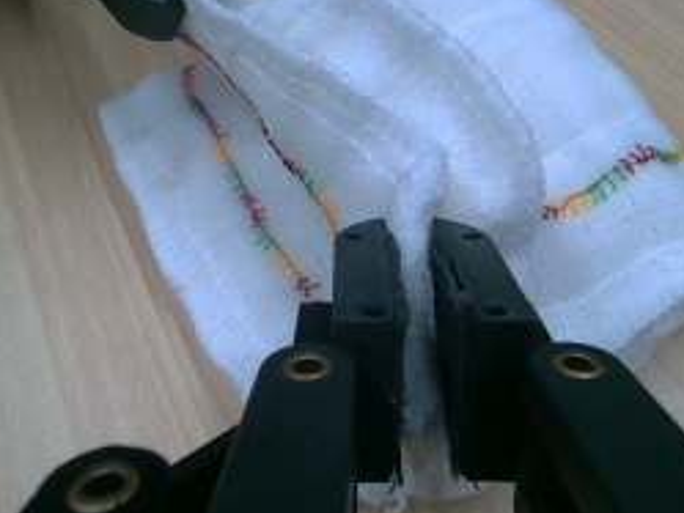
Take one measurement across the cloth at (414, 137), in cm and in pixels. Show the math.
Physical span ≈ 12.5 cm
Edge pixels: (193, 321), (567, 11)
Span in the image = sqrt((567 - 193)^2 + (321 - 11)^2) = 486 px
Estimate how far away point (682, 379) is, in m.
0.143
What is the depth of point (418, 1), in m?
0.161
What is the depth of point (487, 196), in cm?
10.2
